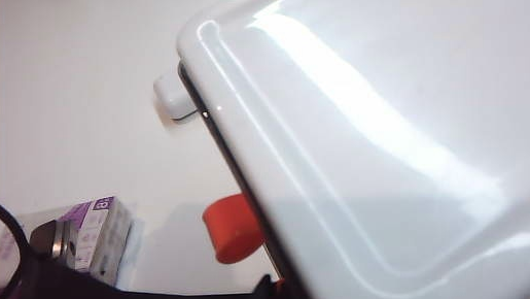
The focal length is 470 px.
How far is the drawer at <421, 126> from me, looking through this camera, in mm? Just the number.
100
Work out how far left or right the drawer at <421, 126> is from the claw. Report lengths in mm. Just the number. Use signs: + is left.
-29
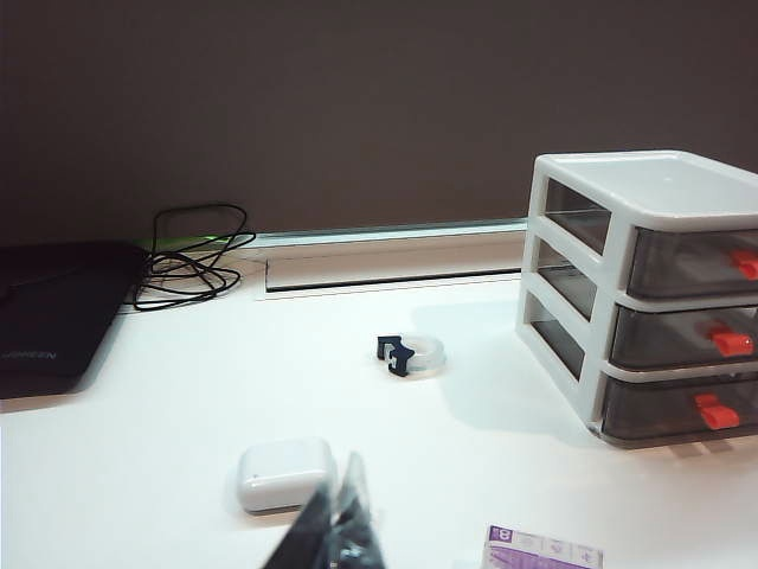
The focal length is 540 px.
How far is the small white case at <283, 472> from me, looking through this camera, in mm? Just the number.
301
Work out how far left or right the small white case at <283, 472> is from the claw. Report lengths in mm. Just the number. Positive means left.
51
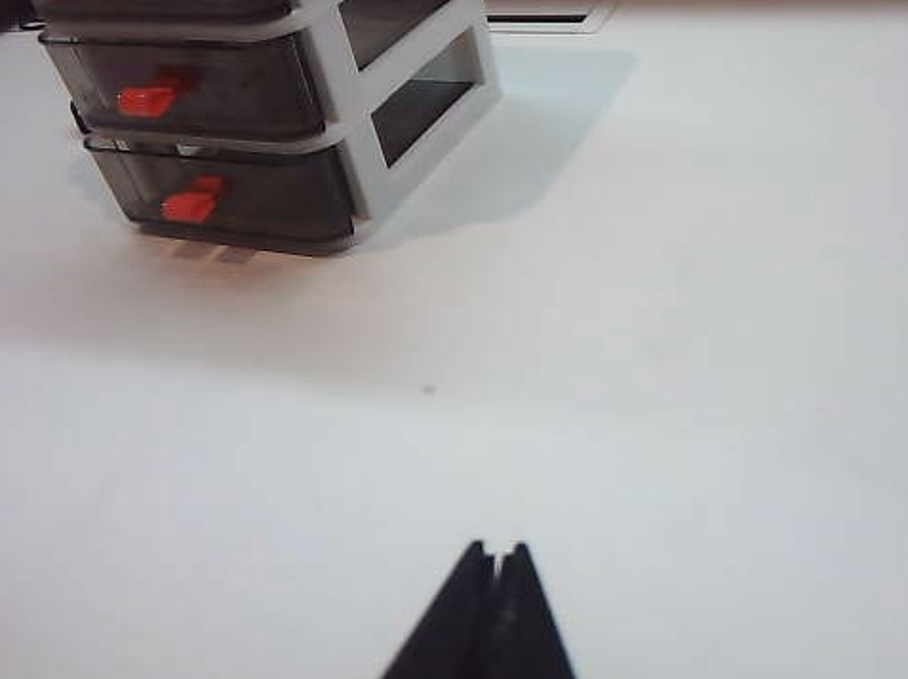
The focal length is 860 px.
How far is the drawer at <238, 80> from me, looking through this camera, in mm? Just the number.
327
Work out how far left or right the drawer at <238, 80> is from the claw. Report lengths in mm. Just the number. Count left as positive.
125
